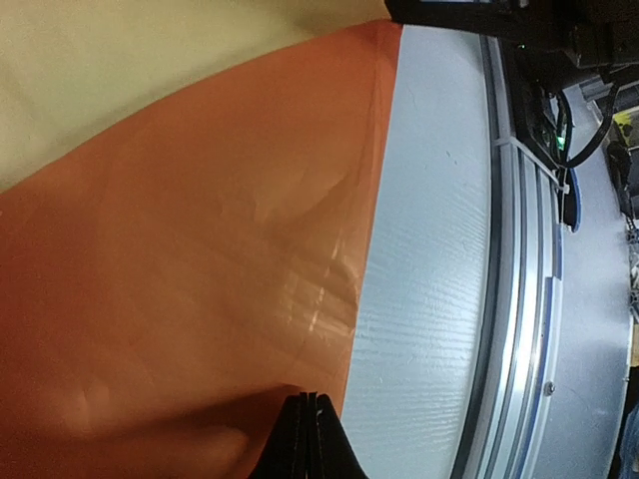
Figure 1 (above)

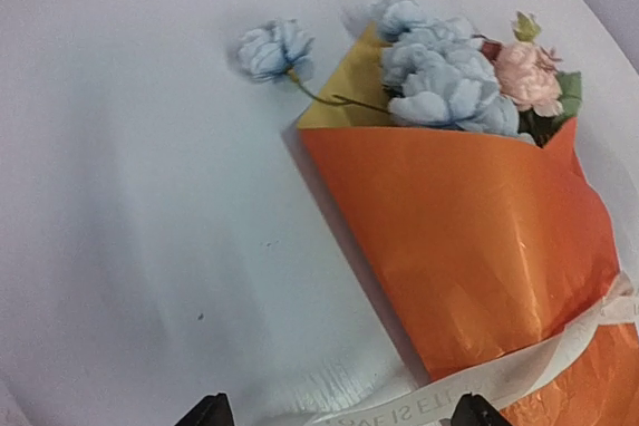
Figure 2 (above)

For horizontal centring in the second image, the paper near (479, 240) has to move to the left.
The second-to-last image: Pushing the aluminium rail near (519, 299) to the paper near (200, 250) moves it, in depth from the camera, closer
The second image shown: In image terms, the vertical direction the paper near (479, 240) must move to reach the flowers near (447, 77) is up.
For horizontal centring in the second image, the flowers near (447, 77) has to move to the left.
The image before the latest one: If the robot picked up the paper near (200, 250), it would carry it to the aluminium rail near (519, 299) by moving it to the right in the frame.
